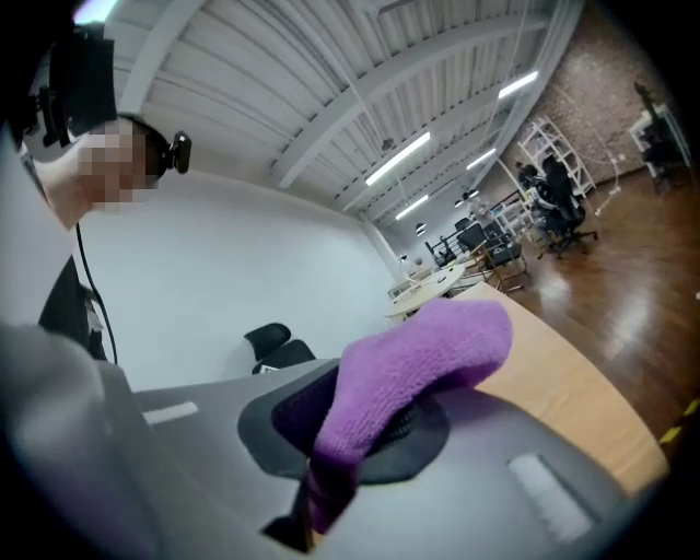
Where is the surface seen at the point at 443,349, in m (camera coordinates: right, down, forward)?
(0.038, 0.030, 0.060)

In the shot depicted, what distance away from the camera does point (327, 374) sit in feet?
0.237

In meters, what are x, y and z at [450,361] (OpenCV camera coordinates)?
(0.041, 0.035, 0.057)

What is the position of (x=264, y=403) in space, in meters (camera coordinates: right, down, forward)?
(-0.032, 0.046, 0.048)

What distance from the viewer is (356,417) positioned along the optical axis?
0.180 ft

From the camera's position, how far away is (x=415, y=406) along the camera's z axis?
0.056 metres

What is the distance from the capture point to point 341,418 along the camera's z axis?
0.057m

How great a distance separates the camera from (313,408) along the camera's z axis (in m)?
0.064

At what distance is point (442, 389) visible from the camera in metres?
0.059

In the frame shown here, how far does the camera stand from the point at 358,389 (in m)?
0.061

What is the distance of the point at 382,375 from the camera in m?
0.061

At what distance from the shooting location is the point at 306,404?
60 mm
